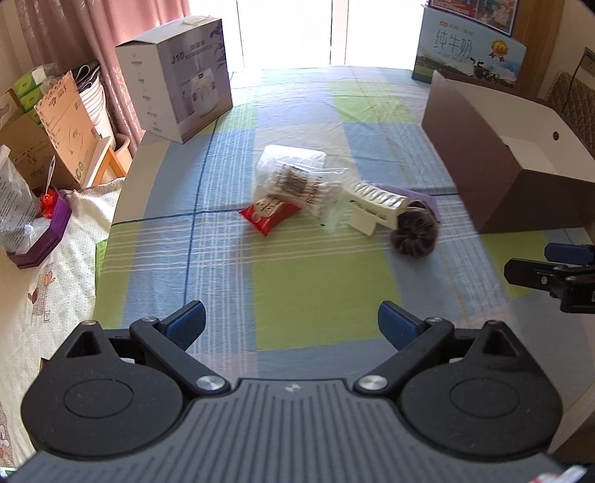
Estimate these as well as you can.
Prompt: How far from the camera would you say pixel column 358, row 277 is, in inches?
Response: 11.1 inches

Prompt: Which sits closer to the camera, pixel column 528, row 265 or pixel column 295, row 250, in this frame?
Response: pixel column 528, row 265

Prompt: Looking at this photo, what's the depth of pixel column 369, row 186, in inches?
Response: 12.0 inches

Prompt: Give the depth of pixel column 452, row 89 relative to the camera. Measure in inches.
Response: 12.4 inches

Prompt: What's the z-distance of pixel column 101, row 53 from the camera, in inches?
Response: 37.2 inches

